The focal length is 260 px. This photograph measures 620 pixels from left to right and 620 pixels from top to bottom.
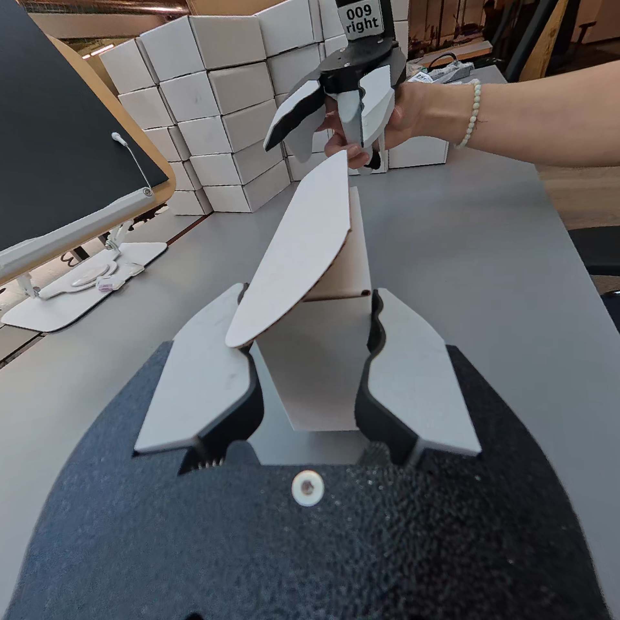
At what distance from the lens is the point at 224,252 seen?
41.8 centimetres

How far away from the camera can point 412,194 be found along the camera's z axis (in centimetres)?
44.1

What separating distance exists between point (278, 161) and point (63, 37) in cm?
737.7

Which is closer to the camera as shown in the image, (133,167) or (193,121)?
(133,167)

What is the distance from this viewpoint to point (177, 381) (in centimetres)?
7.5

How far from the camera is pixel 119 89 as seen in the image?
1.494 ft

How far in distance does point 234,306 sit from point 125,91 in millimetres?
589

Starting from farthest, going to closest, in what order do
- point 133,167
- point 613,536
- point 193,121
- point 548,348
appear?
point 193,121 > point 133,167 > point 548,348 > point 613,536

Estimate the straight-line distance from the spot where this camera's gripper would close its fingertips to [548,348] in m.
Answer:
0.19

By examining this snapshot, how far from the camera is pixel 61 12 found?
4.46 meters

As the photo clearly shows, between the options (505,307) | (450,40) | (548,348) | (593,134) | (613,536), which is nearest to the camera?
(613,536)

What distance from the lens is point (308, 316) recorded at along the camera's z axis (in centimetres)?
10.9

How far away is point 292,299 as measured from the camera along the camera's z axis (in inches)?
3.19

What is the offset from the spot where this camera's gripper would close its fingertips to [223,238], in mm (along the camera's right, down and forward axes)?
(-153, -115, 318)

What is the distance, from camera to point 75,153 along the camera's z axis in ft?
1.09

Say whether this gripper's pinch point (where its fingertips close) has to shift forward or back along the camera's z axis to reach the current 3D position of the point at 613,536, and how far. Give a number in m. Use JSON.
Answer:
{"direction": "back", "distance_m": 0.022}

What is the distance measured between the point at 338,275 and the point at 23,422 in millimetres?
331

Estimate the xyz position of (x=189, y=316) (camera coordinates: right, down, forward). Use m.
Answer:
(-0.145, 0.008, 0.312)

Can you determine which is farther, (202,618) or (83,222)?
(83,222)

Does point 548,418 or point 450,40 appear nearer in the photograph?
point 548,418

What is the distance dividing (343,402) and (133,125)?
0.50 m

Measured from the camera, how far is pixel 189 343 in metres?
0.09

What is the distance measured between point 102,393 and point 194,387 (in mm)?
249

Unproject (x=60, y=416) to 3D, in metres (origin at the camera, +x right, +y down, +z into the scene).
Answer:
(-0.230, 0.098, 0.240)

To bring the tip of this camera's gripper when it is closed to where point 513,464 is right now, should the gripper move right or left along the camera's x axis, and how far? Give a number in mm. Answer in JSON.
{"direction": "right", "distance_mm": 44}

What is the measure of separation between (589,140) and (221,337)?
0.42m

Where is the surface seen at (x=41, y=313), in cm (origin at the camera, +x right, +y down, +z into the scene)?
(-39.2, 0.5, 38.0)
